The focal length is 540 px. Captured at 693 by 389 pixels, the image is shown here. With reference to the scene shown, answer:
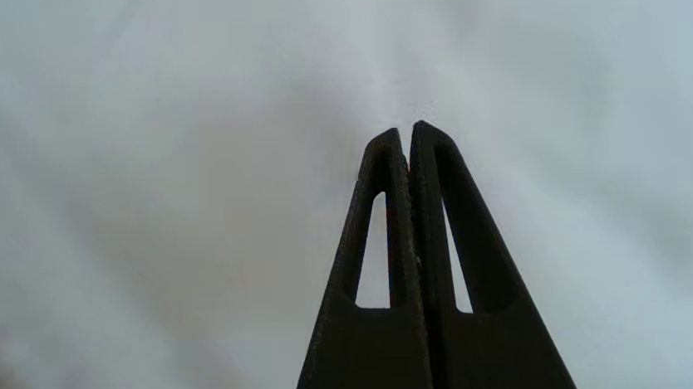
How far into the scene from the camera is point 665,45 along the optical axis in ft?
0.61

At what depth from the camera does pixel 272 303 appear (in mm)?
185

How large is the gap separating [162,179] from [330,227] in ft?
0.19

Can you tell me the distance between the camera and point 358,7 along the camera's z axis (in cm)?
18.4

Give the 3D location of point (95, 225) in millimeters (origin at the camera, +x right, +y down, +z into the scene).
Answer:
(-83, 10, 182)

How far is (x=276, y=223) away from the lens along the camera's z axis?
18.4cm

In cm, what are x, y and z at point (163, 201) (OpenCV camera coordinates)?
(-6.1, 0.2, 18.1)

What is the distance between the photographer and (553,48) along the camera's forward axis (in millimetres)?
189

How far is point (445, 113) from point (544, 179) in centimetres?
4.2

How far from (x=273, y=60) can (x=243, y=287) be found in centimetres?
7.7

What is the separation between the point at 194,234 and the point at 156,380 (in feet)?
0.16

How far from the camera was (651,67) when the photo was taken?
18.6 cm

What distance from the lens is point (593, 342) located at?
194mm

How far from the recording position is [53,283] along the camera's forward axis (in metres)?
0.18

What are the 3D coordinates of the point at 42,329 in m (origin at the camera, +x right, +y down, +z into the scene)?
(-0.102, 0.046, 0.186)

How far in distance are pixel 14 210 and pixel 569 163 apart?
0.19 m

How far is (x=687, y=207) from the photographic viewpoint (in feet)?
0.66

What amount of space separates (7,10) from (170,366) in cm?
13.1
